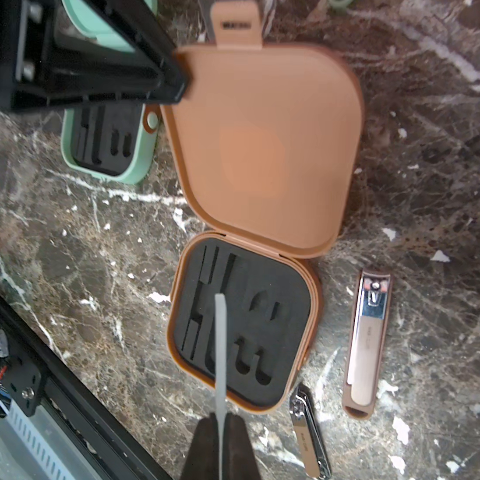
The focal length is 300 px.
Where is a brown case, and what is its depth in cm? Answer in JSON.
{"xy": [265, 123], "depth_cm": 15.8}
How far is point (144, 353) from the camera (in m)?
0.282
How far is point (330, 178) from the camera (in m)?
0.158
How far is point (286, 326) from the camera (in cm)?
19.9
